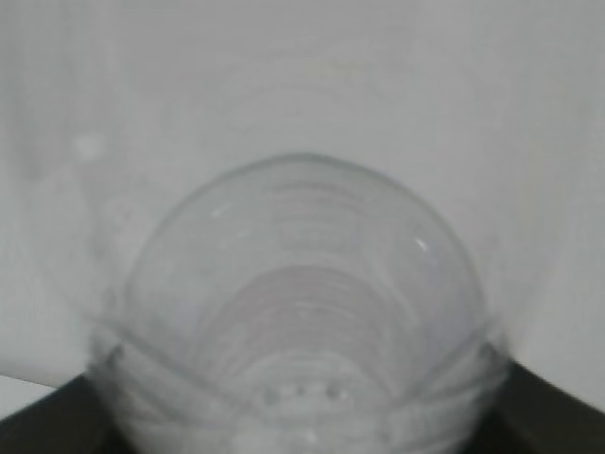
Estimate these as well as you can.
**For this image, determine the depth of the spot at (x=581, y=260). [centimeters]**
31.9 cm.

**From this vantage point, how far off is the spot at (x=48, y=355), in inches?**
16.8 in.

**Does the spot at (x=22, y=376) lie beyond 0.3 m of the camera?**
Yes.

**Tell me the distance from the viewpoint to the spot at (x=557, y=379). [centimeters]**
35.3 cm.

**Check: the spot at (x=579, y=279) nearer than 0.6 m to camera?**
Yes.

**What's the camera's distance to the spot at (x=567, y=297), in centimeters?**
33.0 cm.

